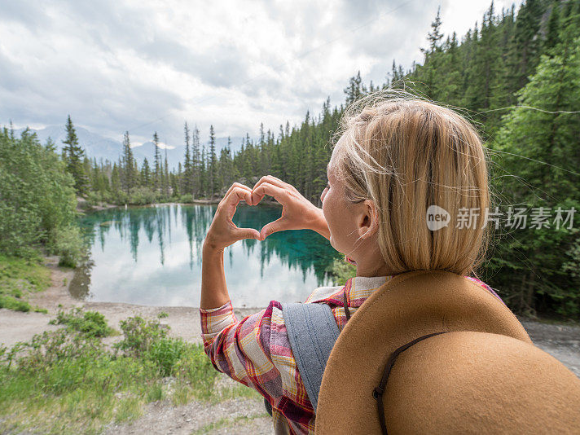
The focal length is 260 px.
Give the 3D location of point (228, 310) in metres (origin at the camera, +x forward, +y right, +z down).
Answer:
(1.12, -0.27, 0.41)

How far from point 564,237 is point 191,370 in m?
11.0

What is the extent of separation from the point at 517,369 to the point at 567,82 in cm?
1101

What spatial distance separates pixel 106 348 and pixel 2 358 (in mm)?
2940

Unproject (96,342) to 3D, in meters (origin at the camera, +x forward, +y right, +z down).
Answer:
(8.19, -6.36, 4.10)

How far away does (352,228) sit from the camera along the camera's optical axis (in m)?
0.86

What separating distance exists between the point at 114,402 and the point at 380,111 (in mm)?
5783

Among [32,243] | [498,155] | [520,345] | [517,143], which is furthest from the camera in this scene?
[32,243]

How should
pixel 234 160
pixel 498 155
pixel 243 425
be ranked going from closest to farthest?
pixel 498 155 → pixel 243 425 → pixel 234 160

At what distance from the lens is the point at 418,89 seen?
61.9 inches

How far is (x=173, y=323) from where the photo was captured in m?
13.1

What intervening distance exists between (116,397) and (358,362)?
5.85 m

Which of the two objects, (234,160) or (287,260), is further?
(234,160)

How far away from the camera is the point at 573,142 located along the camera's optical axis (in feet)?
22.2

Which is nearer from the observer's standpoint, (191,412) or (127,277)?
(191,412)

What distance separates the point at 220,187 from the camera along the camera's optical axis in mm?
64633

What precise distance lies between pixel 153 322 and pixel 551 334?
1330 centimetres

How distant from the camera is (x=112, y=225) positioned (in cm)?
4229

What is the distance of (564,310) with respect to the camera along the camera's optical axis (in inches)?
362

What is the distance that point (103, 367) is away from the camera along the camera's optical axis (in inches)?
227

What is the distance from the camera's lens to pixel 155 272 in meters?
24.3

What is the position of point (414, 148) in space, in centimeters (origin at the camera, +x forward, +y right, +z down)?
(72, 34, -19)

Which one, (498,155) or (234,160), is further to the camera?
(234,160)
